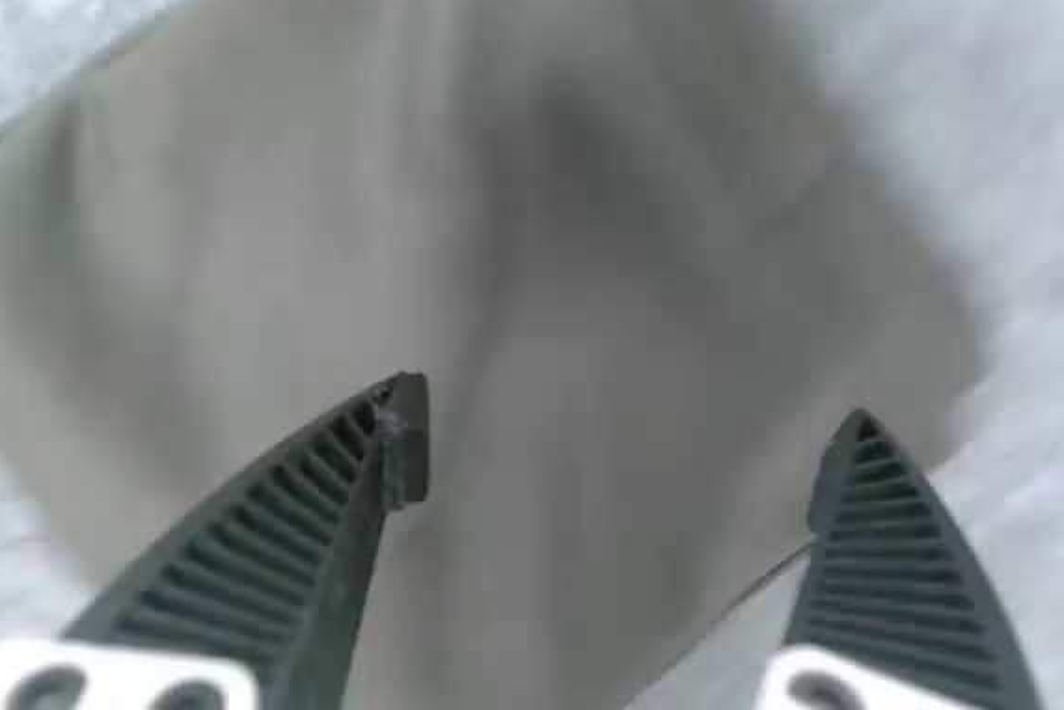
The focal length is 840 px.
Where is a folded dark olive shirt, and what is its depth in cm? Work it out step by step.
Location: (487, 133)
Edge pixels: (91, 572), (805, 56)
Span in the image = √((805 - 91)² + (572 - 56)²) = 881 px
Actual span ≈ 18.2 cm
Distance from the camera = focal length · actual span / span in the image = 840 · 18.2 / 881 = 17.4 cm
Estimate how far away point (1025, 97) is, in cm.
17.4
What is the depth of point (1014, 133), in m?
0.17
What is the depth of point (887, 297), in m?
0.18
